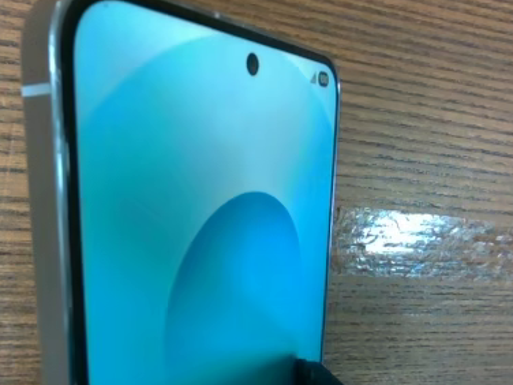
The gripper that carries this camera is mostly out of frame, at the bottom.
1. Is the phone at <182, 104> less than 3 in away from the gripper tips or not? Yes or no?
yes
